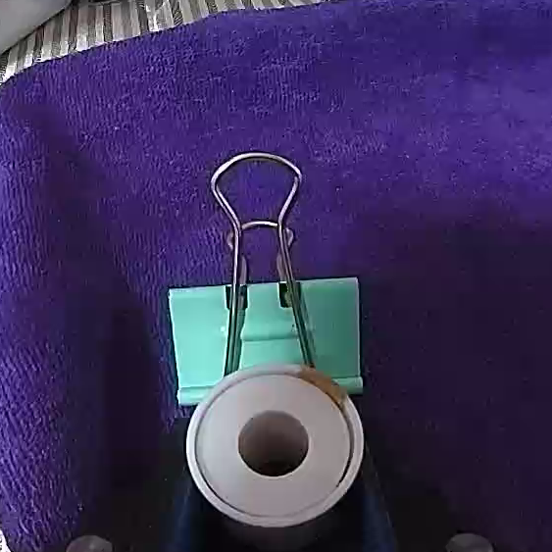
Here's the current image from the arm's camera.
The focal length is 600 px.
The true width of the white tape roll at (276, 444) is 1.2 in.
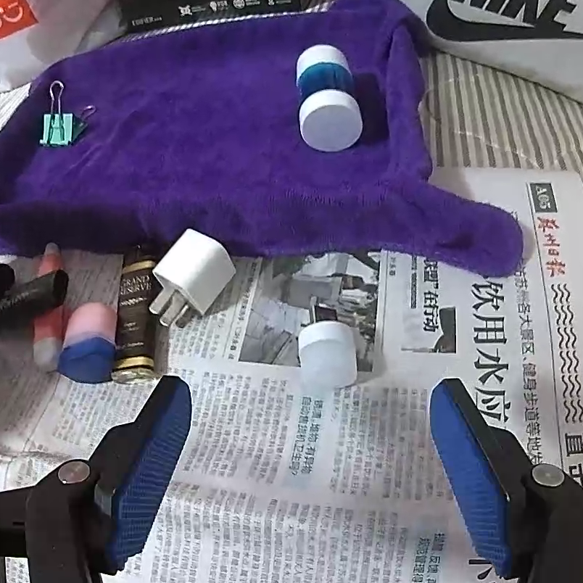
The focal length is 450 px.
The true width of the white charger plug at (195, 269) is 1.3 in.
